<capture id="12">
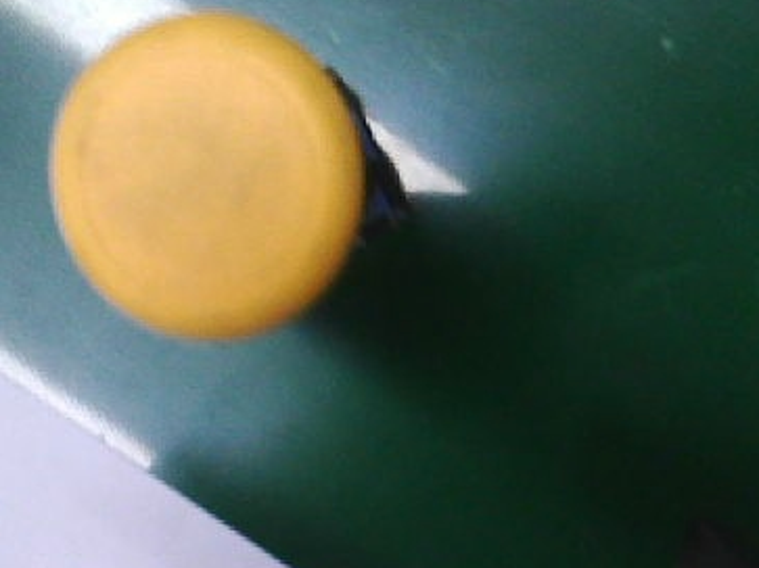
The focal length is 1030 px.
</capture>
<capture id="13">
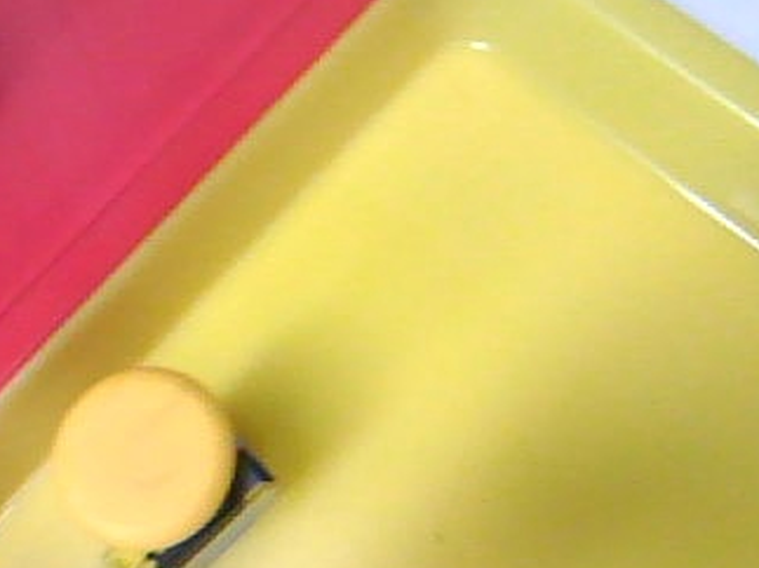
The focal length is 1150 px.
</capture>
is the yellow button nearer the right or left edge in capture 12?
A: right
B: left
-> B
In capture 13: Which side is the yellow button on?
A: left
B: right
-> A
